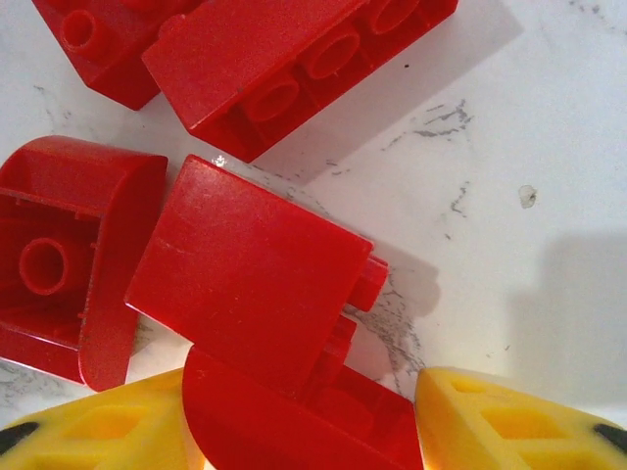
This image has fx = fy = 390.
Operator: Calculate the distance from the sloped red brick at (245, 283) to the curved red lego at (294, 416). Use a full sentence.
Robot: A string stretched from the sloped red brick at (245, 283) to the curved red lego at (294, 416) would measure 2.5 centimetres.
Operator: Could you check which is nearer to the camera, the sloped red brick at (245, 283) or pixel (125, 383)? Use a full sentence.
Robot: Of the sloped red brick at (245, 283) and pixel (125, 383), the lower depth value goes to the sloped red brick at (245, 283).
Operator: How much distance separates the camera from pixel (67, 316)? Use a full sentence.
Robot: The distance from the camera to pixel (67, 316) is 8.9 centimetres.
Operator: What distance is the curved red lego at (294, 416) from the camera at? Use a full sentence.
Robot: The depth of the curved red lego at (294, 416) is 6.7 centimetres.
